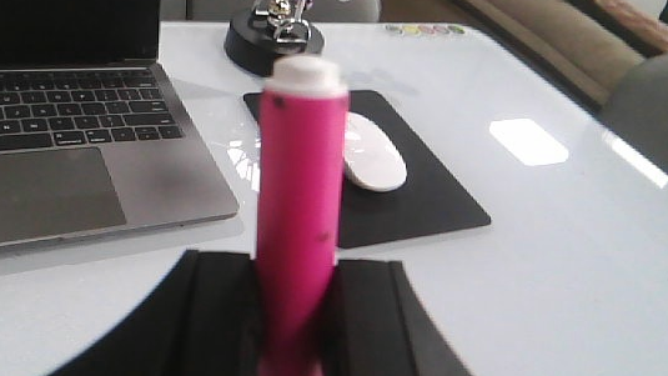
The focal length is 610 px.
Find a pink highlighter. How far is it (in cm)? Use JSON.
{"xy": [304, 98], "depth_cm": 9.2}
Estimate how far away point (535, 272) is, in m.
0.499
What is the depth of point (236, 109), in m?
0.575
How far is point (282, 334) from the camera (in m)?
0.107
